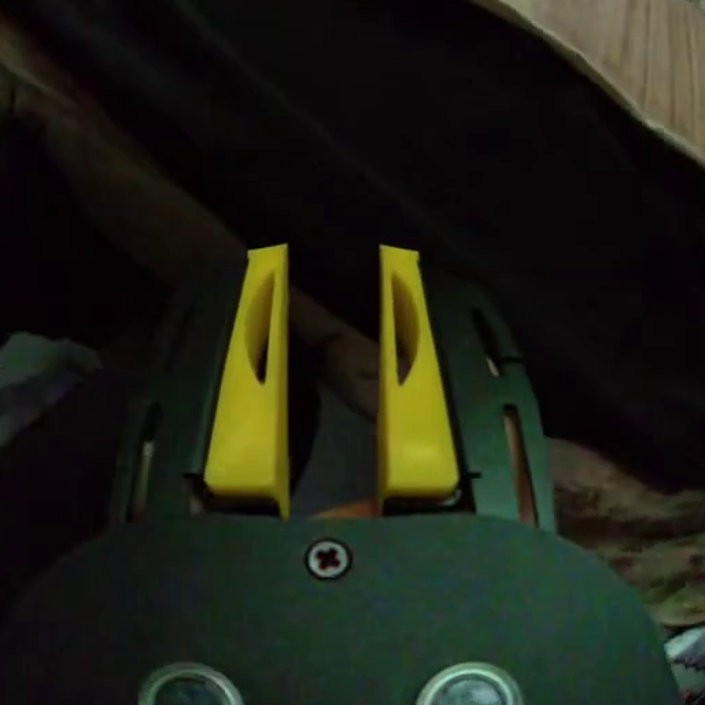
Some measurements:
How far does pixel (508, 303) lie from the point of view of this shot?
20.9 cm

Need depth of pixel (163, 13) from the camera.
16.7 cm

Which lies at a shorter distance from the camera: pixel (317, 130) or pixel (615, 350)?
pixel (317, 130)

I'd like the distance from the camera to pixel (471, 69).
19.9 cm

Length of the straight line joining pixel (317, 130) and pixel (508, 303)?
14.7 cm

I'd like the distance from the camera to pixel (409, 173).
19.3 cm

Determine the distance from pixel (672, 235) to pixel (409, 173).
21.5 cm

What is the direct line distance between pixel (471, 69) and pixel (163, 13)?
21.8 cm

